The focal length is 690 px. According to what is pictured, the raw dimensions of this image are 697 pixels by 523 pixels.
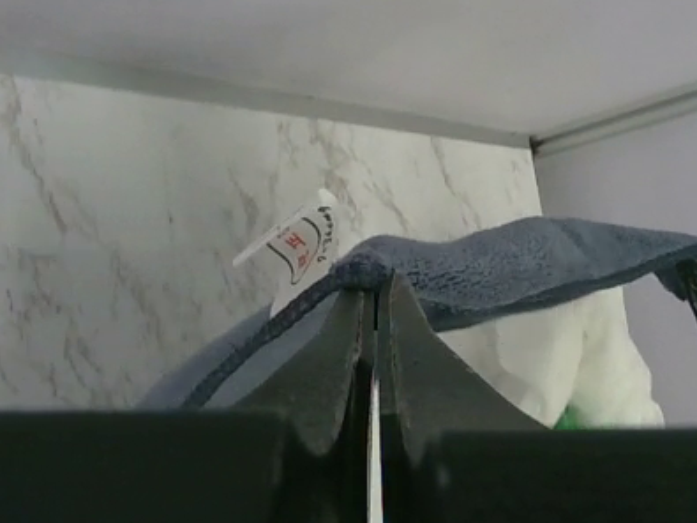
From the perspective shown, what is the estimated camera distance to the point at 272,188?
56.6cm

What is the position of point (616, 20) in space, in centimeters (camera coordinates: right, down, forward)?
(21.8, -19.5, 53.6)

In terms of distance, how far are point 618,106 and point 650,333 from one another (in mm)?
277

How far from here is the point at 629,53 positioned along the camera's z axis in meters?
0.62

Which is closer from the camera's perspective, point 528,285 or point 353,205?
point 528,285

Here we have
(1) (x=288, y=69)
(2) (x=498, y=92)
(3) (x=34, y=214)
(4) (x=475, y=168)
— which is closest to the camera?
(3) (x=34, y=214)

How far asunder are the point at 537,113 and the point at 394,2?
0.38 metres

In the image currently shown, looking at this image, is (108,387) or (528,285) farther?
(108,387)

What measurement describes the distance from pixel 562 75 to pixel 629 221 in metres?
0.27

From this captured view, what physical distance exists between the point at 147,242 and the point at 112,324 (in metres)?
0.06

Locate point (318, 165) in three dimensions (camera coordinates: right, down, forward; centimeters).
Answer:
(-2.6, -8.5, 60.5)

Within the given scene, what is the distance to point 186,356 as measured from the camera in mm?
490

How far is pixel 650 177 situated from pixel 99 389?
668 millimetres

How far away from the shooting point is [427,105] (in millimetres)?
691

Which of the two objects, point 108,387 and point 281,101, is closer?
point 108,387

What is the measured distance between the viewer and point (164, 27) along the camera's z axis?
440 millimetres

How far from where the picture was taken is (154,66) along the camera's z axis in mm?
498

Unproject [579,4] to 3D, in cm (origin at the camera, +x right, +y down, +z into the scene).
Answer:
(17.3, -19.2, 49.4)

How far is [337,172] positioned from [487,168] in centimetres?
24.1

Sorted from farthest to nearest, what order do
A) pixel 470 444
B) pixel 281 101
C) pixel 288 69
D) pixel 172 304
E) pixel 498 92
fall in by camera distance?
pixel 498 92 > pixel 281 101 > pixel 288 69 > pixel 172 304 > pixel 470 444

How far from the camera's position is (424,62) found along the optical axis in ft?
1.88

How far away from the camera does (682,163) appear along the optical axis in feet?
2.59

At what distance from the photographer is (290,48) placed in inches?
19.85
